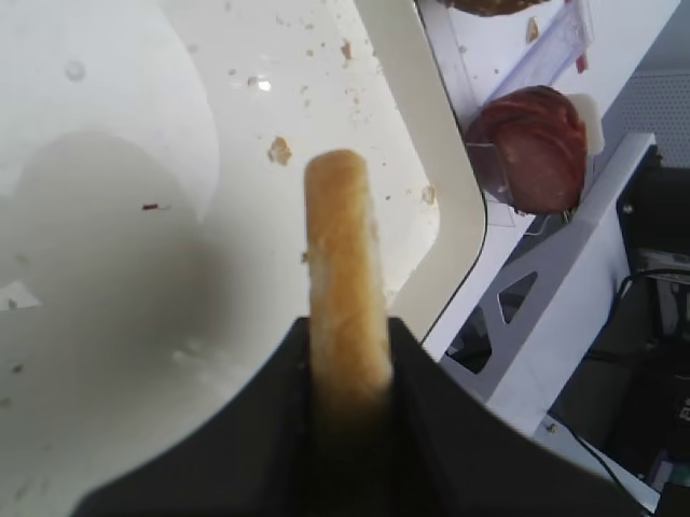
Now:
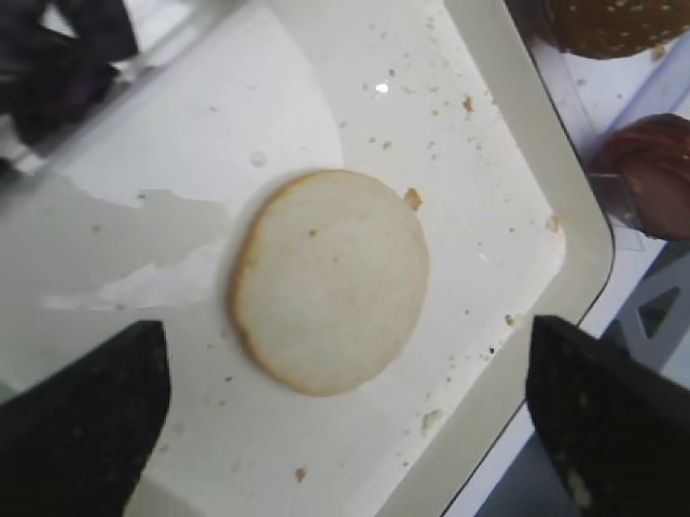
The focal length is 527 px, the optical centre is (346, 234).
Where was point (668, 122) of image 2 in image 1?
[544, 93]
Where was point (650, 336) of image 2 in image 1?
[508, 321]
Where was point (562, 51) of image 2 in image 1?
[447, 5]
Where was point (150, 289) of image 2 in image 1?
out of view
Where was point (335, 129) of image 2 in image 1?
[186, 50]
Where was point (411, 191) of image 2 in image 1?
[279, 140]
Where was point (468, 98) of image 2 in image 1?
[347, 44]
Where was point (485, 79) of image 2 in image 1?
[366, 24]
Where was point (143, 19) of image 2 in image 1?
out of view
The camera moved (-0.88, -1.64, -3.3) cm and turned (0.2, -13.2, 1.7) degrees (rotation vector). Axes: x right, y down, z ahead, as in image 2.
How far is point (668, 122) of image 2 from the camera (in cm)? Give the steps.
Match in image 1: (544, 93)
Lens distortion: small
Without the rotation = (544, 93) rotated by (-0.2, 13.2, -1.7) degrees = (693, 69)
Parallax in y = 69 - 122 = -53 px
Pixels from centre = 69 - 234 = -165 px
Depth = (focal length * move down - pixels from centre * move ahead) / parallax = (527 * (-1.64) - (-165) * (-3.3)) / (-53) = (-864.28 - 544.5) / (-53) = -1408.78 / (-53) = 26.6 cm
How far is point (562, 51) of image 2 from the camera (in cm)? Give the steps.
Match in image 1: (447, 5)
Lens distortion: small
Without the rotation = (447, 5) rotated by (-0.2, 13.2, -1.7) degrees = (573, -15)
Parallax in y = -15 - 51 = -66 px
Pixels from centre = -15 - 234 = -249 px
Depth = (focal length * move down - pixels from centre * move ahead) / parallax = (527 * (-1.64) - (-249) * (-3.3)) / (-66) = (-864.28 - 821.7) / (-66) = -1685.98 / (-66) = 25.5 cm
